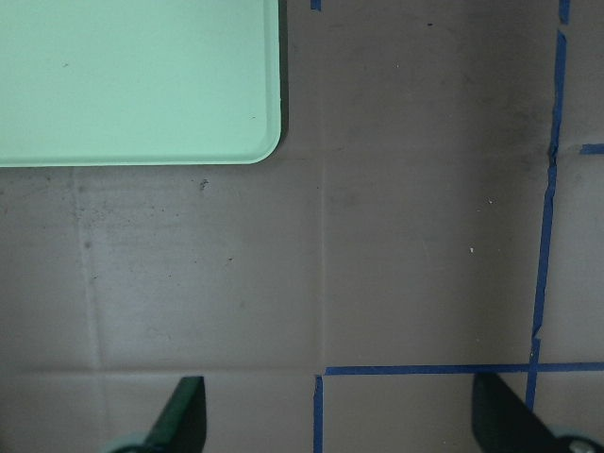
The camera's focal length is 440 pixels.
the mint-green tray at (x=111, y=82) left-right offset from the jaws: 19.9 centimetres to the left.
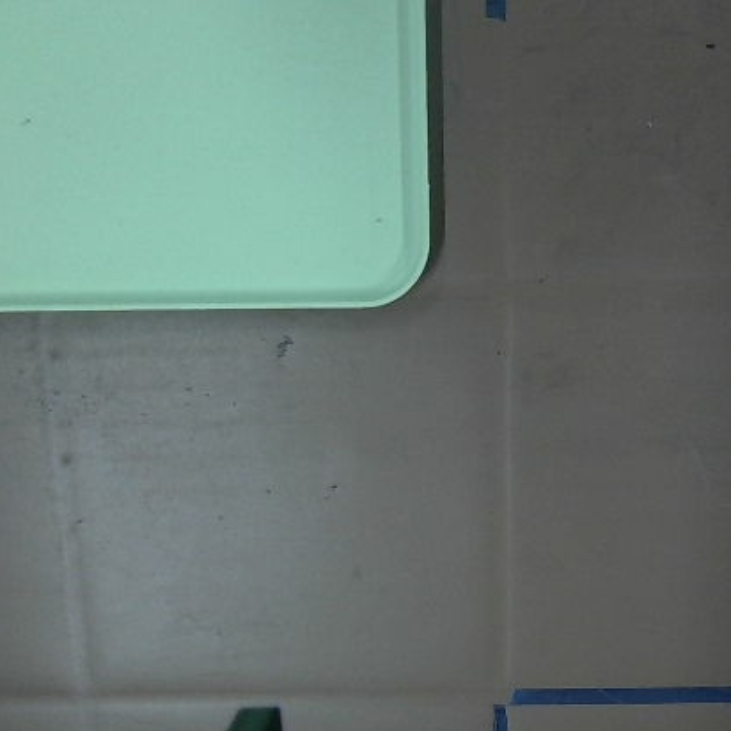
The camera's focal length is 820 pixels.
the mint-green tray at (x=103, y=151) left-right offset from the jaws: 20.1 centimetres to the left.
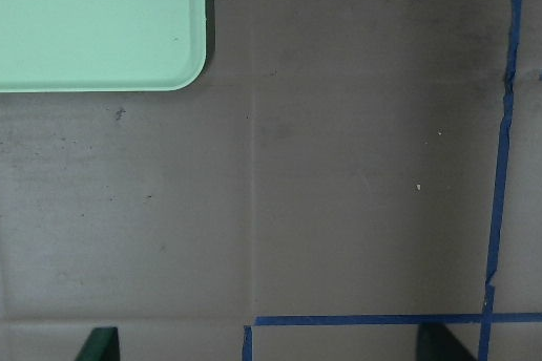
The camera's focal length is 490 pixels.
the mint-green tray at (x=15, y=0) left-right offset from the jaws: 20.0 centimetres to the left.
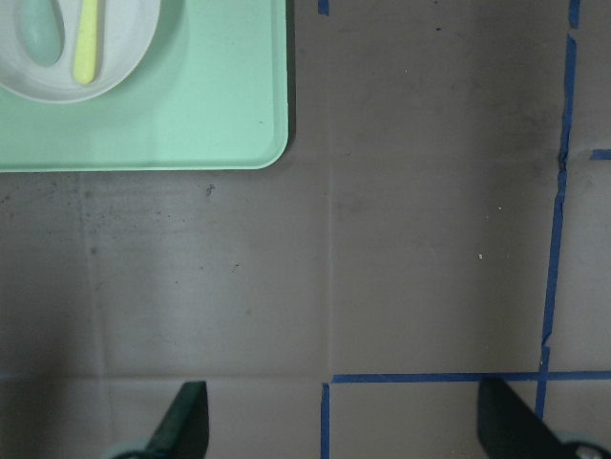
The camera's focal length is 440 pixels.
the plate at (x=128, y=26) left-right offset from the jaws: 18.3 centimetres to the left.
